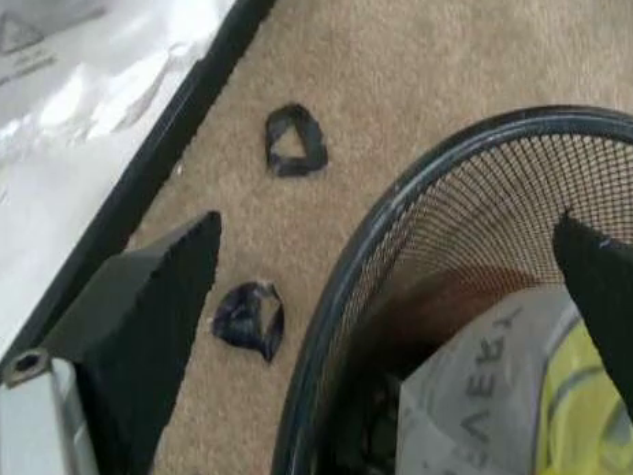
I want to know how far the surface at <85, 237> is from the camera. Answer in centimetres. 37.4 cm
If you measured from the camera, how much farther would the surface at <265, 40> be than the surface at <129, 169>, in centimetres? 9.0 cm
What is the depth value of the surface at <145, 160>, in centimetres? 40.1 cm
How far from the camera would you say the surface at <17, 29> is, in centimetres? 19.1 cm
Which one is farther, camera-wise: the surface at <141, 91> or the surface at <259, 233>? the surface at <259, 233>
